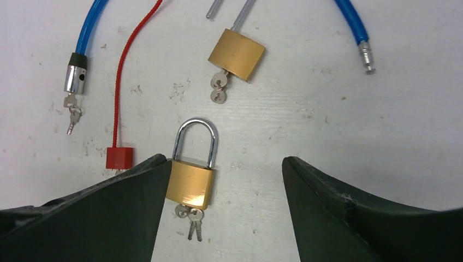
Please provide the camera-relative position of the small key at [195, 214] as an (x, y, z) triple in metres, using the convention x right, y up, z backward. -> (-0.045, -0.110, -0.311)
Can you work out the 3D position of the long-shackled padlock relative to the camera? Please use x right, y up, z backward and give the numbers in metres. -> (-0.049, -0.065, -0.296)
